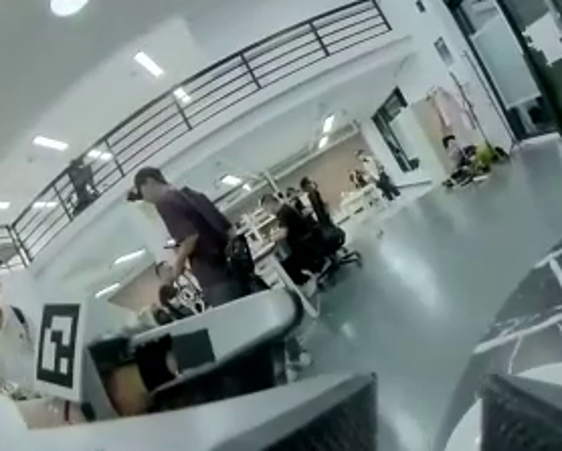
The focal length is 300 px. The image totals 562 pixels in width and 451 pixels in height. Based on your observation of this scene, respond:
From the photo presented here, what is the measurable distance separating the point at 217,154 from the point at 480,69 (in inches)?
161.96

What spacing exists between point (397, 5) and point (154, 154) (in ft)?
14.200

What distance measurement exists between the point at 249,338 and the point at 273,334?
14mm

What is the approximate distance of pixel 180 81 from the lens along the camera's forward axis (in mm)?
4713

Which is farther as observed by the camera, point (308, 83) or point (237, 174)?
point (237, 174)

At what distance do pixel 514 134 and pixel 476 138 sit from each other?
67.8cm

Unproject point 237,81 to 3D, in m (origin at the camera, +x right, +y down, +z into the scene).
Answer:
(-0.746, -2.097, 4.604)

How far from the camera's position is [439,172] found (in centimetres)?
412.6

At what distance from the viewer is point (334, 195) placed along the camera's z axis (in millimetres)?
5315

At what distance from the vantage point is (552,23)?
2099 millimetres

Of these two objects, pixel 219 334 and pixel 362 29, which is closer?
pixel 219 334

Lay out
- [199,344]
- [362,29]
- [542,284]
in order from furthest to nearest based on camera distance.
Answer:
[362,29]
[542,284]
[199,344]

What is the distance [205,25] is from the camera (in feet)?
15.108

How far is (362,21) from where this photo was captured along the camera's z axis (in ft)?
13.938

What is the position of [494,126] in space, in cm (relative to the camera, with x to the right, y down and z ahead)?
(288.2, -147.7, 345.6)

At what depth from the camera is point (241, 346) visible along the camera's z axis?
0.179 m

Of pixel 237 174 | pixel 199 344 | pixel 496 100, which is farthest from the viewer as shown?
pixel 237 174

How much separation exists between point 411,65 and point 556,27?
2.428 meters

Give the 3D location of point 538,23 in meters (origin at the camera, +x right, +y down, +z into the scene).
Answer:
(2.722, -2.501, 2.284)

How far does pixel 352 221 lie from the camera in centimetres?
501.7

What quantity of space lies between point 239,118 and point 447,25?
11.000 feet

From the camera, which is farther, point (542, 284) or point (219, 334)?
point (542, 284)

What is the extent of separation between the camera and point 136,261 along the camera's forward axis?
5.161 m
